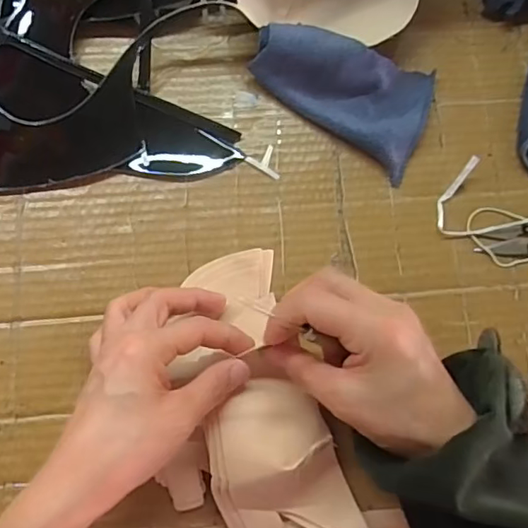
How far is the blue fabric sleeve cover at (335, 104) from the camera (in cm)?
40.7
